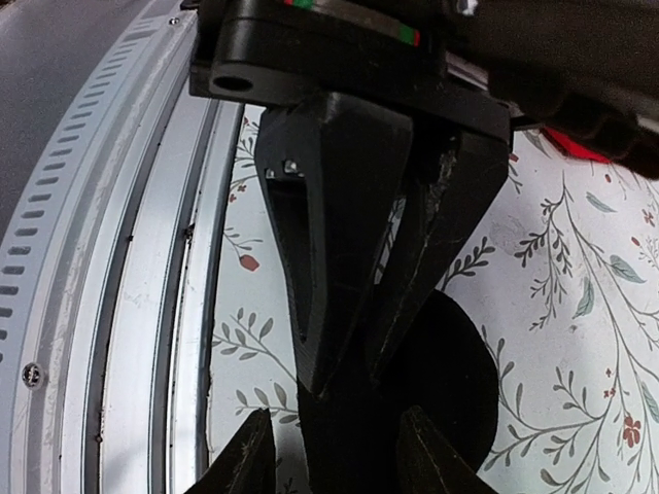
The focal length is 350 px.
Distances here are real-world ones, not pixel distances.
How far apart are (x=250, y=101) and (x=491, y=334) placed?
0.400 feet

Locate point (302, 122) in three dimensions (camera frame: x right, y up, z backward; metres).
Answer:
(-0.006, 0.024, -0.066)

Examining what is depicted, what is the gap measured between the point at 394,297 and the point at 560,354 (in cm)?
9.8

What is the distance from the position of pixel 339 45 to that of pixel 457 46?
3.0 cm

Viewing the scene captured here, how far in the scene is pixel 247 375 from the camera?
117 mm

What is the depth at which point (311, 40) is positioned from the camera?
0.055 metres

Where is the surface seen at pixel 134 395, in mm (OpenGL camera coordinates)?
(-73, -56, -108)

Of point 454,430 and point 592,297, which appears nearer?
point 454,430

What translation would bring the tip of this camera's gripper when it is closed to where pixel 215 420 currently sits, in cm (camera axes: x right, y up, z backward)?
(-4.2, -0.9, -1.4)

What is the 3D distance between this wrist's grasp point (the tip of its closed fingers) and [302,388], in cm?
1.5

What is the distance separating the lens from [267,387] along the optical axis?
11.5cm

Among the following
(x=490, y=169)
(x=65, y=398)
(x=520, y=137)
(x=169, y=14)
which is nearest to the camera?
(x=490, y=169)

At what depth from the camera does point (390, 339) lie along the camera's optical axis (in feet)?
0.301

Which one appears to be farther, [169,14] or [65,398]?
[169,14]

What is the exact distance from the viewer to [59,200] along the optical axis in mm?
145

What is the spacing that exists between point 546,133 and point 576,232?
0.079 metres

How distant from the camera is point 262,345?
12.2 cm

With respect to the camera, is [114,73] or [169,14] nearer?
[114,73]

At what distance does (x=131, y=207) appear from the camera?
0.484ft

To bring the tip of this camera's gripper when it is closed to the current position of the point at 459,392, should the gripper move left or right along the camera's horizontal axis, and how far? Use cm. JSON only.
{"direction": "right", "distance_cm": 4.4}

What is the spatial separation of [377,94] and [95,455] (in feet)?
0.486

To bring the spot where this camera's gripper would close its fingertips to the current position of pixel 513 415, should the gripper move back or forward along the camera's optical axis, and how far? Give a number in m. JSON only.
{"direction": "forward", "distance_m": 0.019}

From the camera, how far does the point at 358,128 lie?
0.202 feet

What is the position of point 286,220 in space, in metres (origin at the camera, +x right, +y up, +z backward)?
(-0.014, 0.007, -0.108)

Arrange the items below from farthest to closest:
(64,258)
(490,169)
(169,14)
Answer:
(169,14) > (64,258) > (490,169)

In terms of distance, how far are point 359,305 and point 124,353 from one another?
98 millimetres

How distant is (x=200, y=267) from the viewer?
136 mm
